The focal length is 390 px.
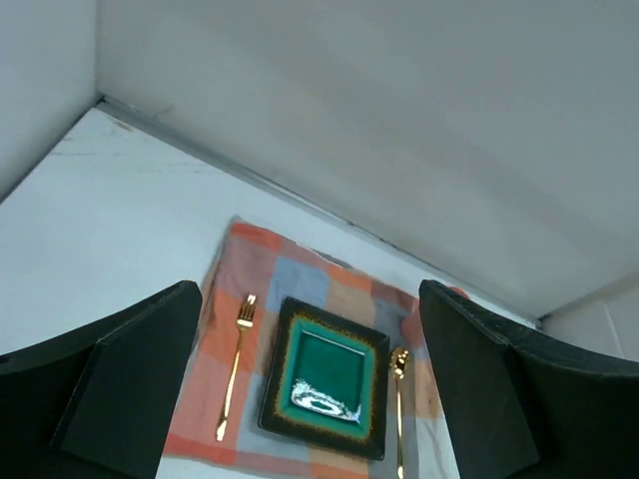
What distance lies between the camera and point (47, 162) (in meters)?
0.574

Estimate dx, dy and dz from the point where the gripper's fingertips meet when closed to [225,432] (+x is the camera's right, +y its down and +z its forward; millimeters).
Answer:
(-120, 226, 352)

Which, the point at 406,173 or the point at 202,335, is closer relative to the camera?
the point at 202,335

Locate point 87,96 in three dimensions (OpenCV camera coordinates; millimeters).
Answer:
(-405, -257, 667)

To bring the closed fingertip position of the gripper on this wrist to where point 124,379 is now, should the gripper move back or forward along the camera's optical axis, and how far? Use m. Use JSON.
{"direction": "back", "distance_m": 0.057}

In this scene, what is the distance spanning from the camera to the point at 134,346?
0.098m

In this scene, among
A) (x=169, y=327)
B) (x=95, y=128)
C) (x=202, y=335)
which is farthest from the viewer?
(x=95, y=128)

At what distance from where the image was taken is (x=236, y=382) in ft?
1.778

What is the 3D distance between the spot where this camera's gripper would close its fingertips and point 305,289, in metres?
0.519

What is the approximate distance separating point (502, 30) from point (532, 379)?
58.8cm

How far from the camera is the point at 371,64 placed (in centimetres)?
57.8

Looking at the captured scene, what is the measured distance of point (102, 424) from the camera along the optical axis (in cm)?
8.3

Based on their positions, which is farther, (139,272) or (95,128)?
(95,128)

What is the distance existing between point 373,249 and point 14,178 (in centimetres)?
62.2

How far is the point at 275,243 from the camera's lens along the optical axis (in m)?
0.682

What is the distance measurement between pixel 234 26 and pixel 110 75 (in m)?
0.248

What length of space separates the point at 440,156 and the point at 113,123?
0.569 metres

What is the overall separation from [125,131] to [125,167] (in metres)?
0.080

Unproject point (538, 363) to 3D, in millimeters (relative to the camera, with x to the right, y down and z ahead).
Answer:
(38, 21, 69)

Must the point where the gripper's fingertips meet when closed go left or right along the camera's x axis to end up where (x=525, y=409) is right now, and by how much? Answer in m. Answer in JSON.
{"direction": "right", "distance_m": 0.043}

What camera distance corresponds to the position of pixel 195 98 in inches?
26.15

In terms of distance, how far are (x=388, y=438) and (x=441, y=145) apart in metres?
0.490

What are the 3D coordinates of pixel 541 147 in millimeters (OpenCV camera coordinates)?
(364, -163, 643)

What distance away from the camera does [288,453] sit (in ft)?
1.714

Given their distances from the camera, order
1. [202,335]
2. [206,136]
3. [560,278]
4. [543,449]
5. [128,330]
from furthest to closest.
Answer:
1. [560,278]
2. [206,136]
3. [202,335]
4. [128,330]
5. [543,449]

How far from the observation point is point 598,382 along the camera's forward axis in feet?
0.172

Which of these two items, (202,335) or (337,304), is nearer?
(202,335)
